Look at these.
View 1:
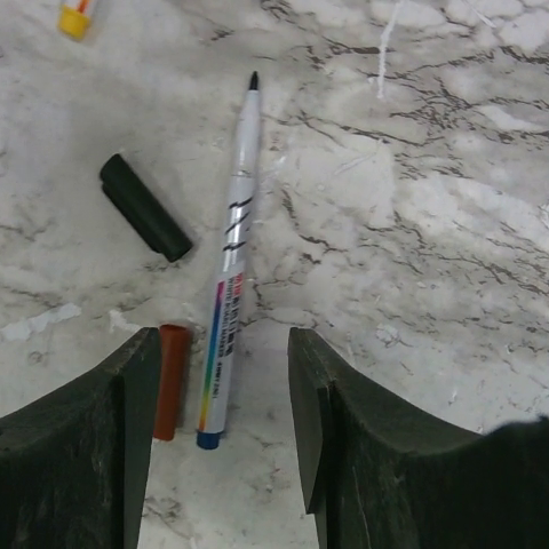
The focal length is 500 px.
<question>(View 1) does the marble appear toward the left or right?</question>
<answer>Right</answer>
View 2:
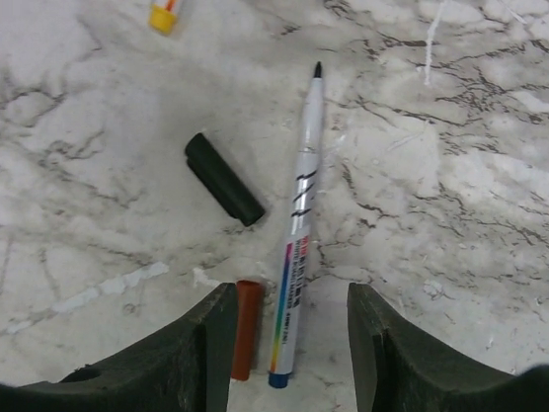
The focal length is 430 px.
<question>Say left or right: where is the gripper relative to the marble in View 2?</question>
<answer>Left</answer>
